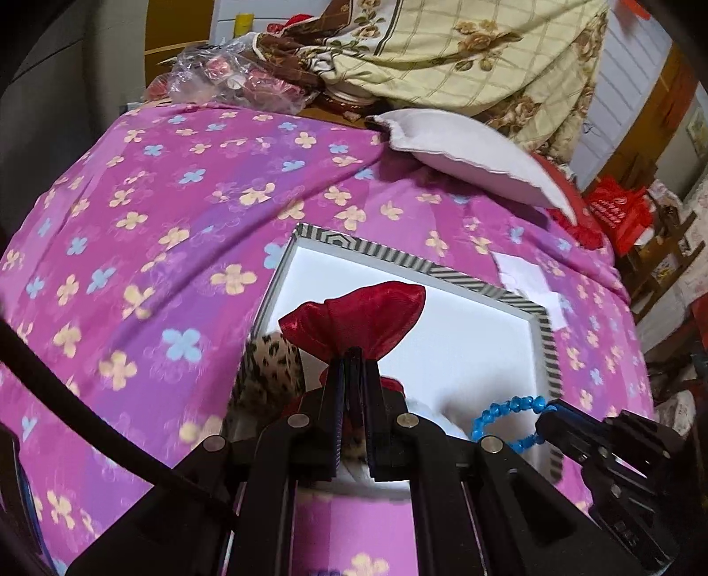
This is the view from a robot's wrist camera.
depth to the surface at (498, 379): 266 millimeters
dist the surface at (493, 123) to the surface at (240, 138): 753 millimeters
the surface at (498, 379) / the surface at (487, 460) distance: 247 millimeters
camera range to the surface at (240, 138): 393 millimeters
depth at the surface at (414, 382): 242 millimeters
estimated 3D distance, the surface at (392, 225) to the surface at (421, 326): 143 millimeters
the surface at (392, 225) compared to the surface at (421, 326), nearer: The surface at (421, 326)
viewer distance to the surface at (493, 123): 659 millimeters
